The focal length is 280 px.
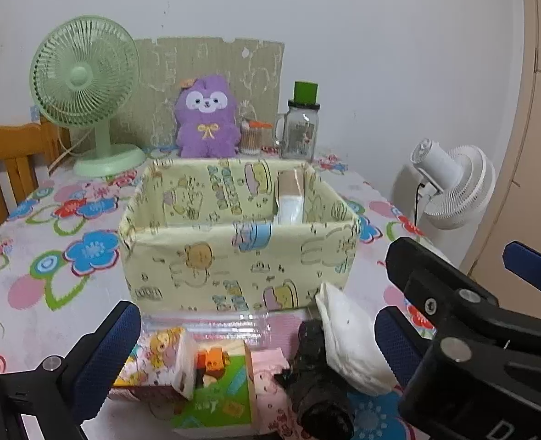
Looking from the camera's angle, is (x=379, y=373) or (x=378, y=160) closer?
(x=379, y=373)

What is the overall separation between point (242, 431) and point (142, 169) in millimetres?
522

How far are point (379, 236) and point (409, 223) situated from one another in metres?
0.090

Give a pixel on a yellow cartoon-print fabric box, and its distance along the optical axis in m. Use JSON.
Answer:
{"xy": [240, 261], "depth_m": 0.211}

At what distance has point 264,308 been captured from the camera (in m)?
0.248

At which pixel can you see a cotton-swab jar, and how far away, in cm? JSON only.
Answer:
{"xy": [251, 137], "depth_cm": 63.1}

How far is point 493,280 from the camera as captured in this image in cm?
97.9

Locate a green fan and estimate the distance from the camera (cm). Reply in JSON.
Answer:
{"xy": [88, 95], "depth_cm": 37.7}

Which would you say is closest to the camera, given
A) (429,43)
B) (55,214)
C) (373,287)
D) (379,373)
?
(379,373)

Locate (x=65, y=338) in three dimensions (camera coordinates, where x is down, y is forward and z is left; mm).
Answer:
(108, 190, 185)

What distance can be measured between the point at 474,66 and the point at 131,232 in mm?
1160

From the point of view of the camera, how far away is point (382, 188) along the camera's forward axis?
0.892m

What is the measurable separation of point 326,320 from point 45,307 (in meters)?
0.273

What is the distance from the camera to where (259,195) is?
1.138ft

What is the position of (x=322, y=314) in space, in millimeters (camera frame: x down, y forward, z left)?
(72, 204, -40)

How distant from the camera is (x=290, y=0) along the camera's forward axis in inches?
21.45

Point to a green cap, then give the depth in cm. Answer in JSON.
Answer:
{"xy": [305, 92], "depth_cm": 55.6}

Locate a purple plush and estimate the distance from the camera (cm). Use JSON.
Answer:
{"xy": [208, 118], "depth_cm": 55.2}

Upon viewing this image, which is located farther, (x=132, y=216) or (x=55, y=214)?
(x=55, y=214)

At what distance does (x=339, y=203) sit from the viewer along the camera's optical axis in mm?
257

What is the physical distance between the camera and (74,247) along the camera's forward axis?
0.299 metres

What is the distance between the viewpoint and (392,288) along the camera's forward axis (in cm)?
30.1

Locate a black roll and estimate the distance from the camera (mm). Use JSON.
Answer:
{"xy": [318, 380], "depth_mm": 160}
